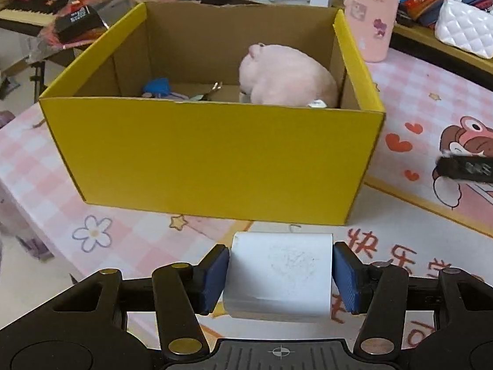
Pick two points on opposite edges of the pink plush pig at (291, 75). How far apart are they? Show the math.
Real size ≈ 9.2 cm
Edge pixels: (239, 72), (334, 79)
Size in the image = √((334 − 239)² + (79 − 72)²) = 95 px
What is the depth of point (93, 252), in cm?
22.9
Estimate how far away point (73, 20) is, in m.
0.483
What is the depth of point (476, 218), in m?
0.289
